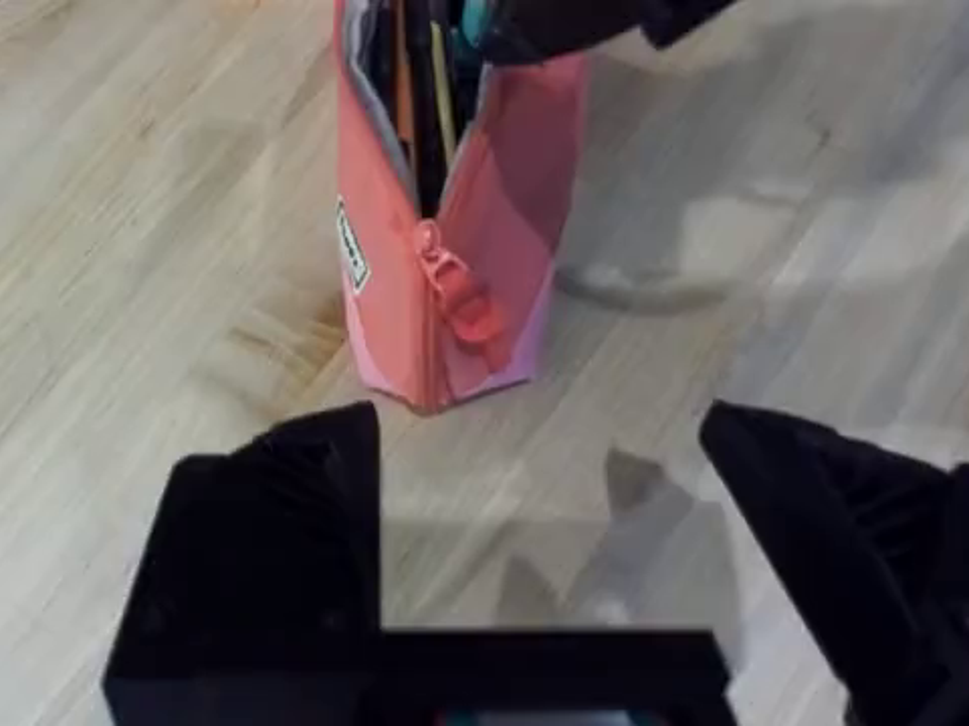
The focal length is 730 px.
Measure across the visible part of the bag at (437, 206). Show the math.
Actual size ≈ 9.3 cm
Edge pixels: (338, 206), (568, 206)
Size in pixels = 568 - 338 = 230 px
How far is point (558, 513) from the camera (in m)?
0.306
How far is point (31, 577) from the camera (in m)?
0.305
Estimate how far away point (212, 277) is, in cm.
33.9
